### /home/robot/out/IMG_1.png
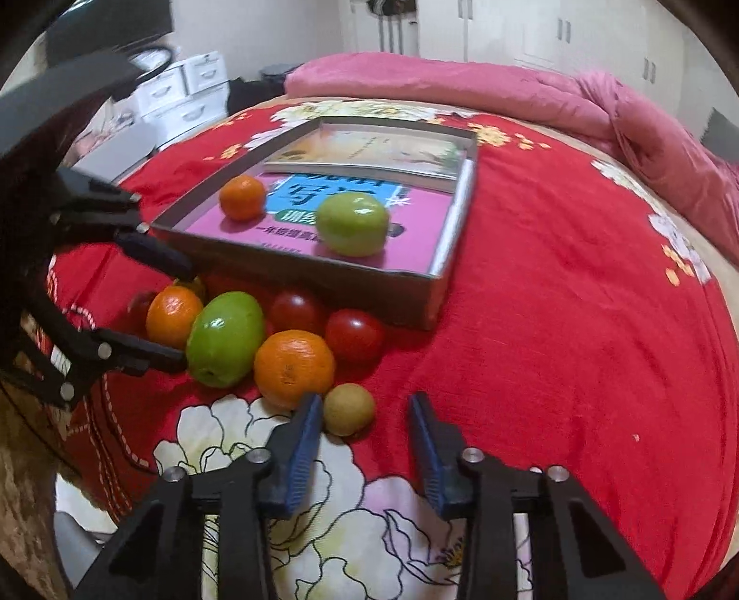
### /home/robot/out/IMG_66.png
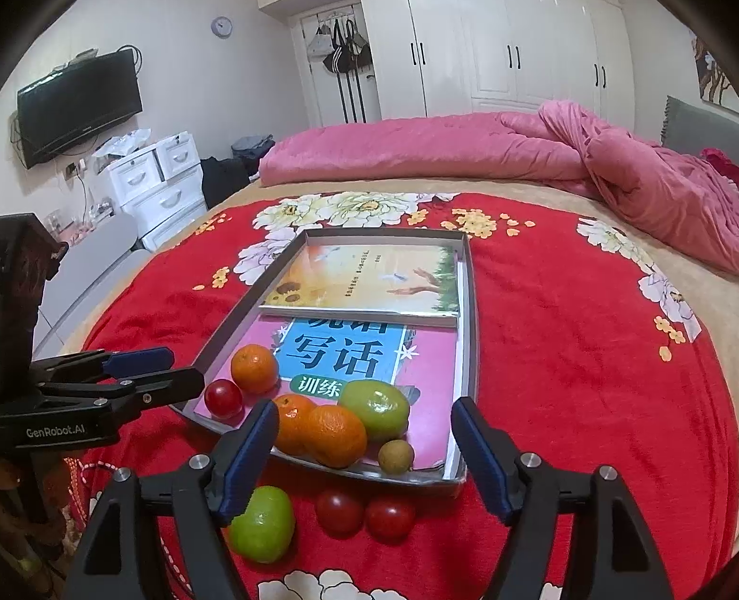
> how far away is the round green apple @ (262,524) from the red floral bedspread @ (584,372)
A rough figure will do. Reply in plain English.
Straight line: 0.26 m.
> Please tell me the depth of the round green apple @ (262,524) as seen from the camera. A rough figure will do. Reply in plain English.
Its depth is about 0.12 m.
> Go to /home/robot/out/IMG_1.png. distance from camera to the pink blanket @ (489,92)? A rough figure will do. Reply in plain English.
Its depth is about 0.52 m.
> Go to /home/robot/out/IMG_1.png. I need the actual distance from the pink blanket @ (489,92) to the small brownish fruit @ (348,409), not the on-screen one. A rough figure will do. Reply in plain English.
0.74 m
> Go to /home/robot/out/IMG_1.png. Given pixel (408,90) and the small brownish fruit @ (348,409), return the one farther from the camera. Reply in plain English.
Pixel (408,90) is more distant.
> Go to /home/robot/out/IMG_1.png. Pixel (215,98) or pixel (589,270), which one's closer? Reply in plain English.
Pixel (589,270) is closest.
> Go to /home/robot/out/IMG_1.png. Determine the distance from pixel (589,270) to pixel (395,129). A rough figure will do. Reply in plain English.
Roughly 0.30 m in a straight line.
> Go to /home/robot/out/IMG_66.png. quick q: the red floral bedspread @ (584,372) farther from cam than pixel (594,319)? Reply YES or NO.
NO.
